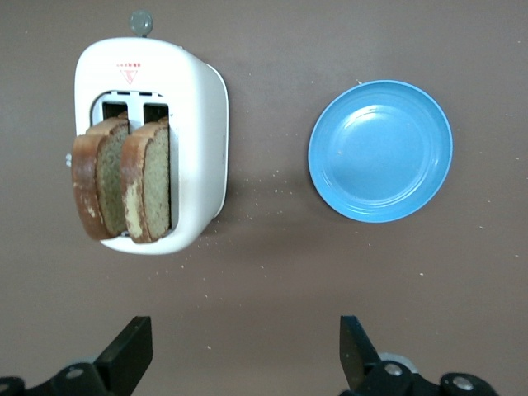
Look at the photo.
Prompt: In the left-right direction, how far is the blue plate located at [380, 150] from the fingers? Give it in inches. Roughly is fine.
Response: About 7 in to the right, I think.

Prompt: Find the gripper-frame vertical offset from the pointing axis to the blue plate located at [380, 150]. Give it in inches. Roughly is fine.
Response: It's 4 in up in the gripper's frame.

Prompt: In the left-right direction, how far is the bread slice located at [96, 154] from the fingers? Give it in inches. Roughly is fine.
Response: About 5 in to the left, I think.

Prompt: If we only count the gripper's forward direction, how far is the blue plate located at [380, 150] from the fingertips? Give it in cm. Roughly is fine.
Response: Roughly 31 cm ahead of the tips.

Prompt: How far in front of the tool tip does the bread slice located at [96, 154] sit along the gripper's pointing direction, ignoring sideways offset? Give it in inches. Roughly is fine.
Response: 4 in from the fingertips.

